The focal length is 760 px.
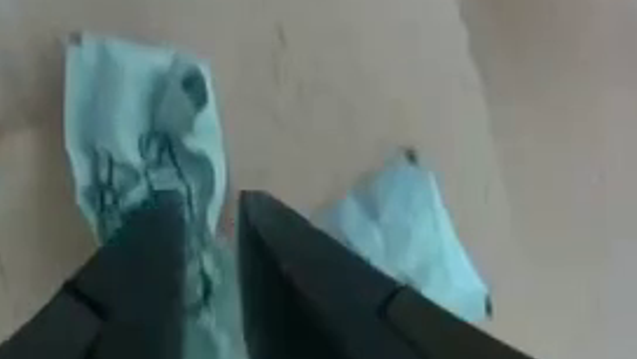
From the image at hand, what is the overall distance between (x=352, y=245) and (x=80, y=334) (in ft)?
0.218

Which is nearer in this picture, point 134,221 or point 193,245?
point 134,221

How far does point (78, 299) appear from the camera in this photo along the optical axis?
0.071 meters

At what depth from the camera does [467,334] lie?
0.072 m

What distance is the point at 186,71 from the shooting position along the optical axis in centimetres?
11.5

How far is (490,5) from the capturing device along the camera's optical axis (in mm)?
130

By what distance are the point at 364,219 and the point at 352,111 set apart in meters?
0.017

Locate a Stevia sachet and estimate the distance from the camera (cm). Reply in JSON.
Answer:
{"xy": [148, 163], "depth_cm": 11.3}

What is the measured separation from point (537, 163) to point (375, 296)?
2.68 inches

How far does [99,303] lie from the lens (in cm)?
7.0

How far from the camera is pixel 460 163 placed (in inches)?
5.25

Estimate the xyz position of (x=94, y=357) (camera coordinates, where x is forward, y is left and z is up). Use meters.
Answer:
(0.061, 0.018, -0.015)

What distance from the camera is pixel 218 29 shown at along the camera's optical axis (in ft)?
0.388

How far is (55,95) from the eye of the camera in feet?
0.369

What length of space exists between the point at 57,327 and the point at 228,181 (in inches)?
2.33

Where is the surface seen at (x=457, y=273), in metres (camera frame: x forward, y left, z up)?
(0.134, -0.022, -0.015)
